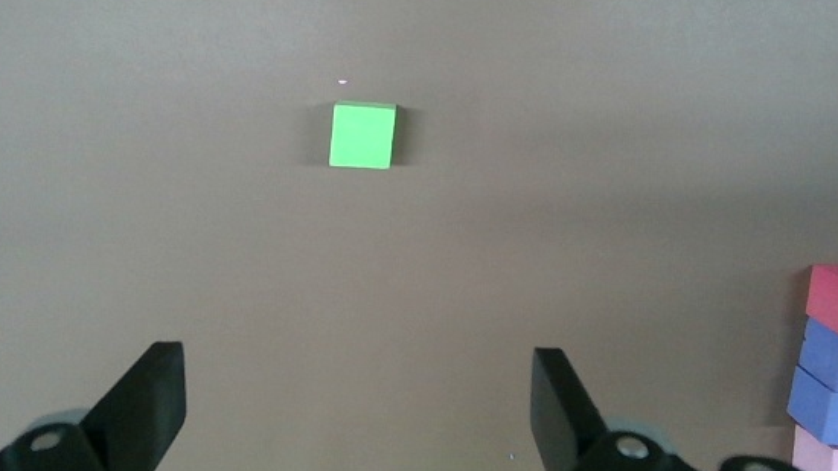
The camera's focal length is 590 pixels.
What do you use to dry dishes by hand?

A dish towel.

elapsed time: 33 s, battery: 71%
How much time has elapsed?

33 seconds

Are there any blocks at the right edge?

Yes, there are.

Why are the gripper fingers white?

They aren't white; they're black.

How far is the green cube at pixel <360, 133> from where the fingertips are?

42.3 centimetres from the fingertips.

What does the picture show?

Two dark gripper fingers are over a plain grey-brown surface, with a lone block ahead and a row of colored blocks at the right edge.

